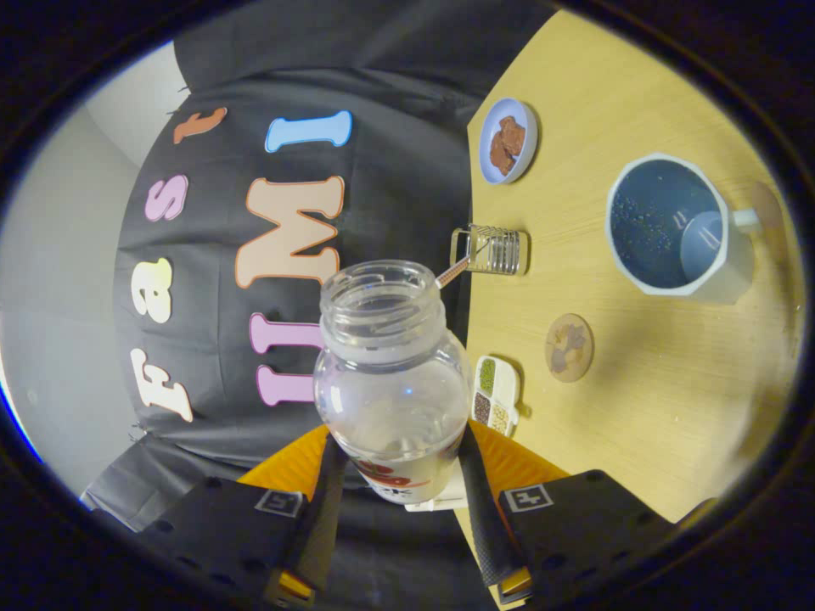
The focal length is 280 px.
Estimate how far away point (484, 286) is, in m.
0.550
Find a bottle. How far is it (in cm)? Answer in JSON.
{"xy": [393, 367], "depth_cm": 8.6}
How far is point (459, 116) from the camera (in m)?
0.688
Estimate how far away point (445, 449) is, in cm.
10.2
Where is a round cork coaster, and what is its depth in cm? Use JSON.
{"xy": [570, 346], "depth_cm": 27.4}
